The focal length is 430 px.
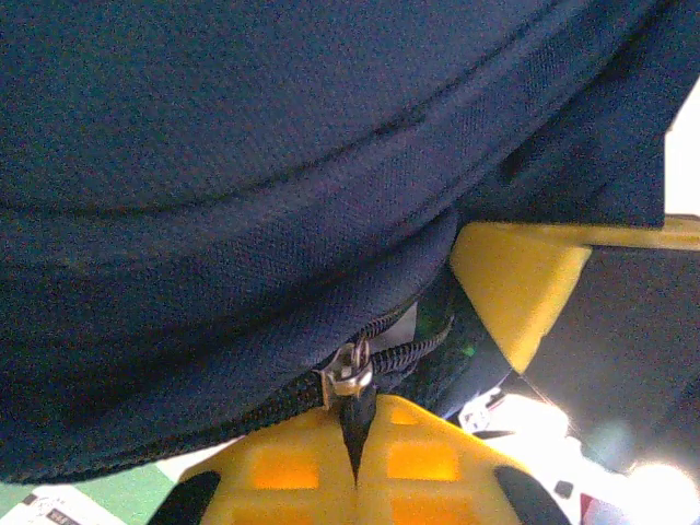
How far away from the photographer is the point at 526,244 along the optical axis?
10.1 cm

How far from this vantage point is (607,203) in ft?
0.369

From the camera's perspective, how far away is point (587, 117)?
10.5 centimetres

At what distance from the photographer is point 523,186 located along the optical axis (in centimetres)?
11.2

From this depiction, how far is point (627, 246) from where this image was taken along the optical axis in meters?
0.089

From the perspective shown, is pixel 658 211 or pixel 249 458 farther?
pixel 658 211

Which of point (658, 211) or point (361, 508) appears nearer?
point (361, 508)

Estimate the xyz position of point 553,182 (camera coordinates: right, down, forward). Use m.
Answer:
(0.054, -0.021, 0.114)

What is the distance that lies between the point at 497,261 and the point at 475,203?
16 millimetres

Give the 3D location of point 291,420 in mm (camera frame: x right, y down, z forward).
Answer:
(-11, 30, 81)

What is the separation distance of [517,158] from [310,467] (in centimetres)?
8.6

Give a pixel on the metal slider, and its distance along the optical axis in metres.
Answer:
(352,372), 0.083 metres

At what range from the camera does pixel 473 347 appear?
0.119 meters

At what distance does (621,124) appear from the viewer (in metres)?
0.105

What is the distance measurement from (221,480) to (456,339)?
77mm

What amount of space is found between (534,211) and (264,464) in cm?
9.3

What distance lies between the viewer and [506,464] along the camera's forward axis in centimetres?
6.4

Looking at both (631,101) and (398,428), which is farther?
(631,101)
